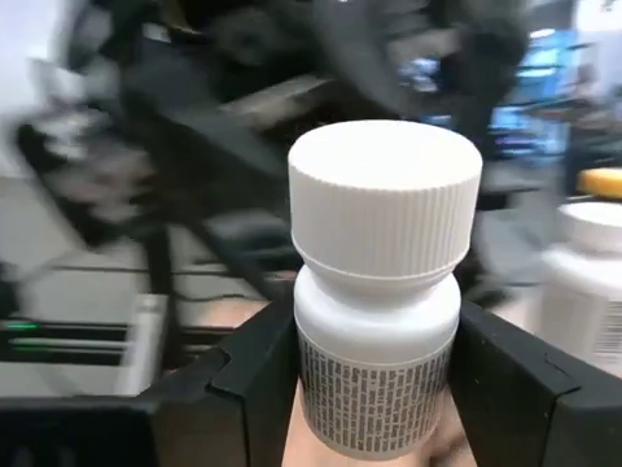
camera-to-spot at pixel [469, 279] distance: 19 in.
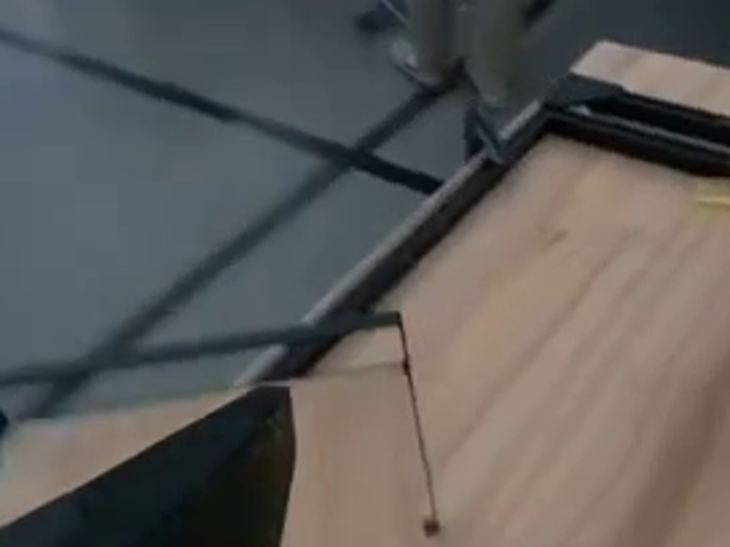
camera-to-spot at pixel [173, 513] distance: 3 in.
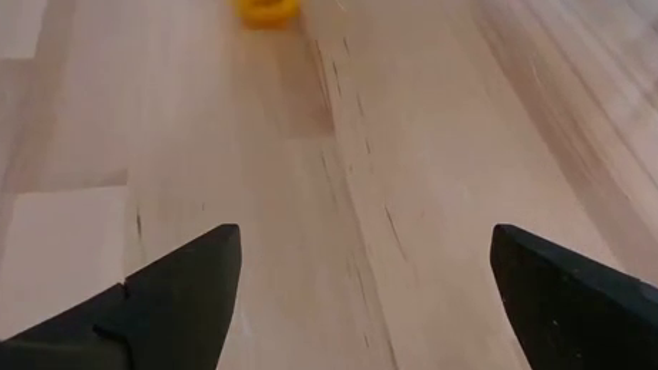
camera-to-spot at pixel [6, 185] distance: 7 in.
